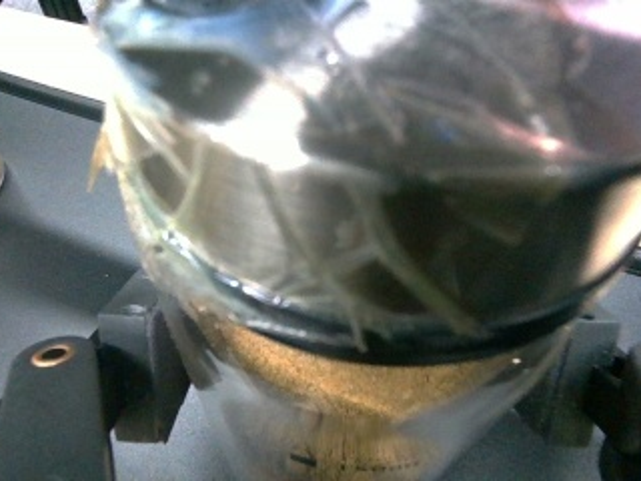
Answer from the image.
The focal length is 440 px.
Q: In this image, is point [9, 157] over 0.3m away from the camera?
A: no
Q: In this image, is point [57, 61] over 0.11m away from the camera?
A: yes
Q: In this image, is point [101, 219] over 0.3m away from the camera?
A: no
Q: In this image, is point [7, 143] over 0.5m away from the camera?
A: no
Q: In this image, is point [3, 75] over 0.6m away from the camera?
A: no
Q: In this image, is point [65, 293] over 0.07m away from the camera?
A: yes
